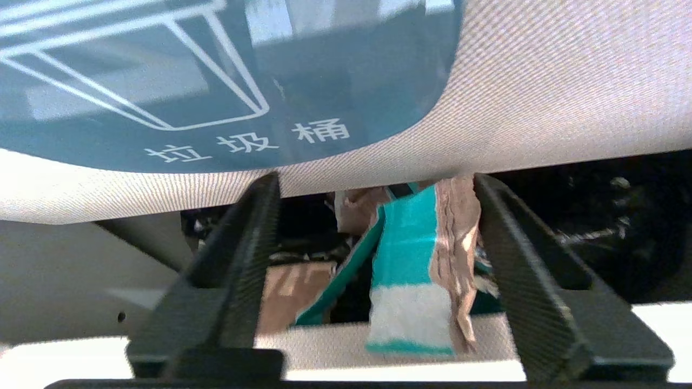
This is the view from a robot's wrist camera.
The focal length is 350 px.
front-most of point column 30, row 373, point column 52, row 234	point column 30, row 373
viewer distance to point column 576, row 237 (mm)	213
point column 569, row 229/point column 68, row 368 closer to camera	point column 68, row 368
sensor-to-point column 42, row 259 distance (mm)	240
